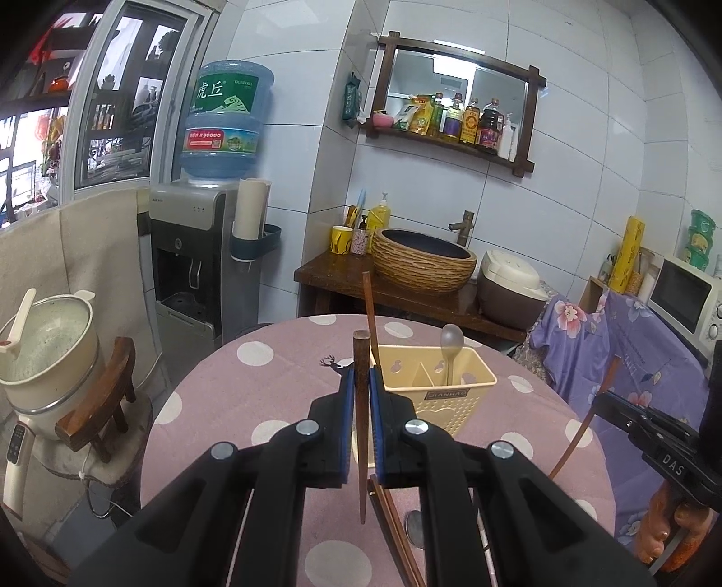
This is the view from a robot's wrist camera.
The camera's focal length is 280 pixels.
Operator: Estimate the camera's range to the spot at (x=178, y=285). Answer in a sentence.
Robot: It's about 80.3 centimetres away.
Operator: The spot at (x=418, y=208) and the spot at (x=573, y=385): which of them is farther from the lens? Answer in a sentence.
Robot: The spot at (x=418, y=208) is more distant.
Operator: distance from camera to the spot at (x=363, y=67)? Answer in a sentence.
Robot: It's about 82.4 centimetres away.
Operator: How long would a straight line from the spot at (x=178, y=285) to the spot at (x=418, y=208) be? Tell me briefly.
Robot: Roughly 101.9 centimetres in a straight line.
Operator: Is it the spot at (x=202, y=201) or the spot at (x=264, y=301) that's closer to the camera? Tell me briefly.
Robot: Looks like the spot at (x=202, y=201).
Operator: Quick check: how far is the spot at (x=573, y=385) from the spot at (x=264, y=301)? Answer in a sentence.
Robot: The distance is about 118.8 centimetres.
